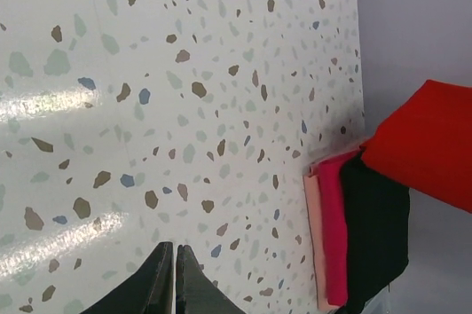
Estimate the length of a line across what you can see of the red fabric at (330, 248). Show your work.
Actual size ~ 22.8 cm
Endpoints: (327, 301), (338, 155)
Size in the image = sqrt((338 - 327)**2 + (301 - 155)**2) = 146 px
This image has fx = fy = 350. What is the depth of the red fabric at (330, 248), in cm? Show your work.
Depth = focal length * actual size / size in the image = 350 * 22.8 / 146 = 54.7 cm
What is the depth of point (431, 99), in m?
0.477
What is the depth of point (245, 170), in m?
0.430
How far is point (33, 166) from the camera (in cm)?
26.6
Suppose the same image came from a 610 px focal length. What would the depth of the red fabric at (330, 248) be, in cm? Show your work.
Depth = focal length * actual size / size in the image = 610 * 22.8 / 146 = 95.3 cm
